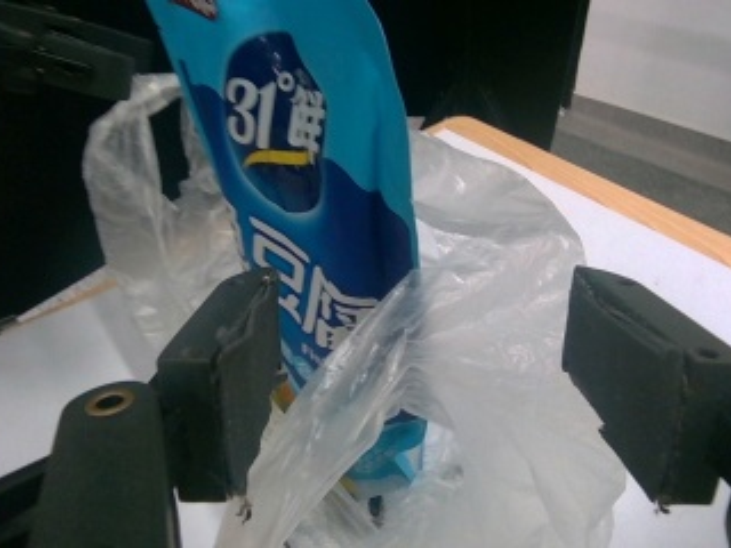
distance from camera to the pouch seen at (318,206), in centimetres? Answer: about 18 centimetres
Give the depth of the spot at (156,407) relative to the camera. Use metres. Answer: about 0.06 metres
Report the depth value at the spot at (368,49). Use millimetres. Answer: about 135 millimetres
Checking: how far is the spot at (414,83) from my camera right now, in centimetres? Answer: about 146 centimetres
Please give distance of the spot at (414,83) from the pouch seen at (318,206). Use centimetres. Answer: about 141 centimetres
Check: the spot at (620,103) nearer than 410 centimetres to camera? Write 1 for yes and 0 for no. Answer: 1
